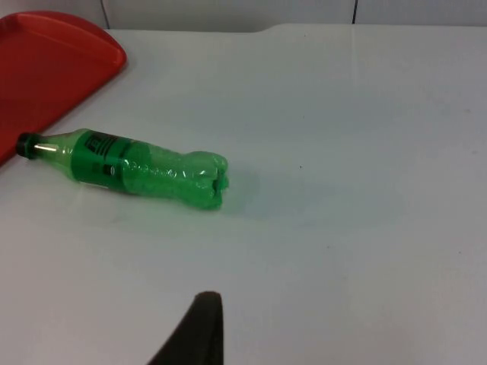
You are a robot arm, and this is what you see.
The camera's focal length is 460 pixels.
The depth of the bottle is 47 cm.
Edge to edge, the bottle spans 5 cm.
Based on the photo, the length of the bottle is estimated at 24 cm.
